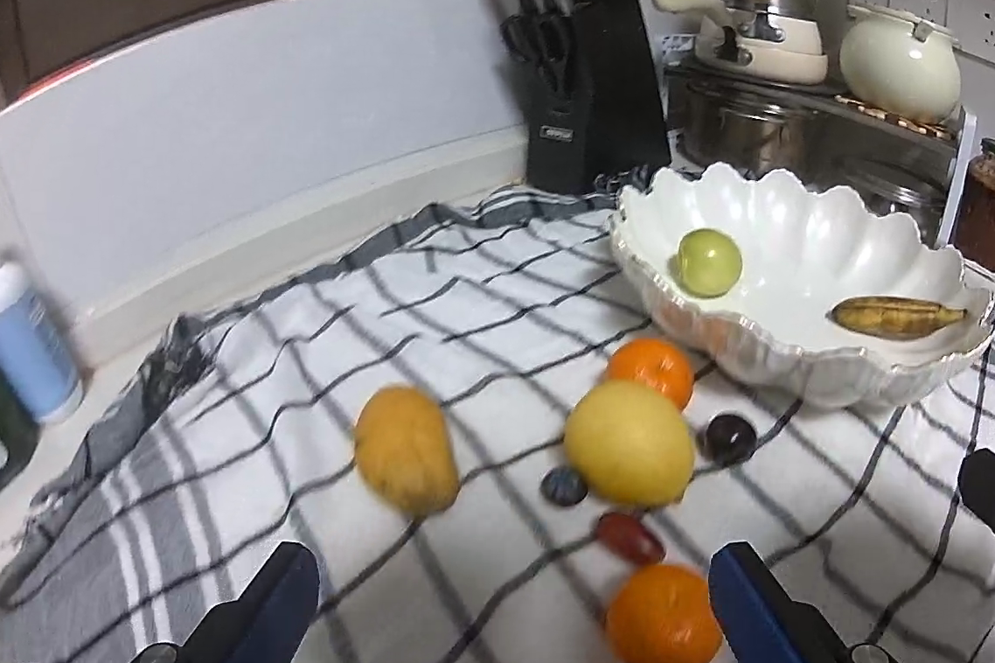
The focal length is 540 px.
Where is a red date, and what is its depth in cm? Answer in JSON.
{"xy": [629, 538], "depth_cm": 22.1}
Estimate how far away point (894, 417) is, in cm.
27.7
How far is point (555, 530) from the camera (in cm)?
24.2
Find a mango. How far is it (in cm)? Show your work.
Location: (407, 450)
Edge pixels: (355, 465), (450, 439)
Span in pixels = √((450 − 355)² + (465 − 439)²) = 98 px
Physical span ≈ 4.8 cm
Depth = focal length × physical span ÷ span in pixels = 540 × 4.8 ÷ 98 = 26.4 cm
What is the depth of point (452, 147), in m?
0.529
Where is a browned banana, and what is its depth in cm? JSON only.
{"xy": [901, 317], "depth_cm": 30.0}
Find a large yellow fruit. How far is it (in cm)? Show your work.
Location: (629, 450)
Edge pixels: (568, 414), (692, 476)
Span in pixels = √((692 − 568)² + (476 − 414)²) = 139 px
Physical span ≈ 6.3 cm
Depth = focal length × physical span ÷ span in pixels = 540 × 6.3 ÷ 139 = 24.5 cm
